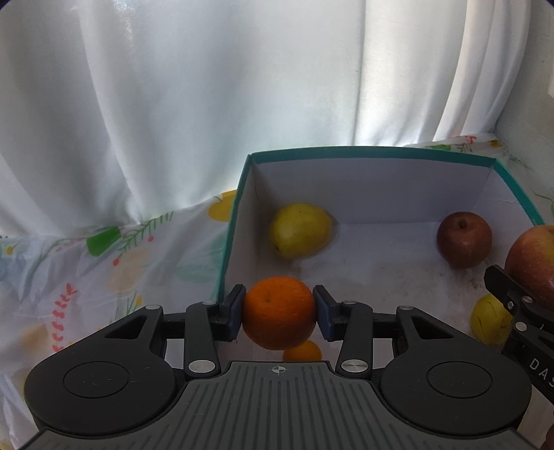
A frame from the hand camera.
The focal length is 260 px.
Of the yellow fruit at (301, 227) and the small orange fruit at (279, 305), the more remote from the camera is the yellow fruit.
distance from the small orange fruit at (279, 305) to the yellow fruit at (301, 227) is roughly 136 millimeters
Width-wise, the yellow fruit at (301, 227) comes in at 62 millimeters.
